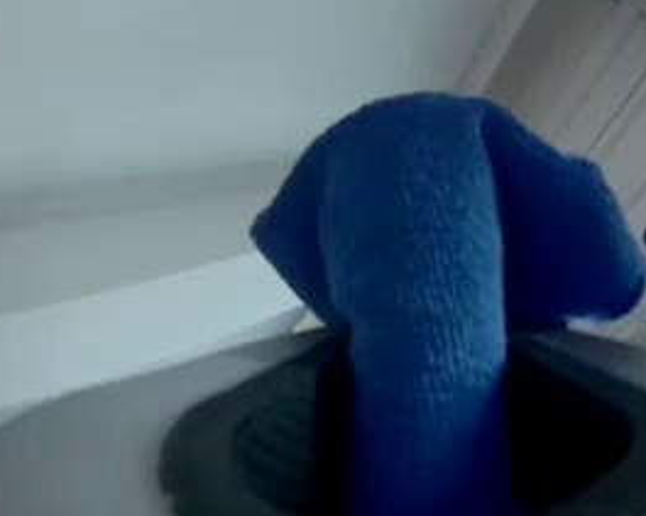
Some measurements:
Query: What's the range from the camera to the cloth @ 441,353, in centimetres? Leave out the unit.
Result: 8.8
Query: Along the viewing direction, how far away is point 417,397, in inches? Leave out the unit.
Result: 3.6
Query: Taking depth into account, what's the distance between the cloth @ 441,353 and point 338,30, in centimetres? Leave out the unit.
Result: 110.0
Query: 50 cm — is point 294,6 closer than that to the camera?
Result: No
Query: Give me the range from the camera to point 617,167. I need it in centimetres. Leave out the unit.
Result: 133.5
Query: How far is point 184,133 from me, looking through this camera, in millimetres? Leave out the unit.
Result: 991
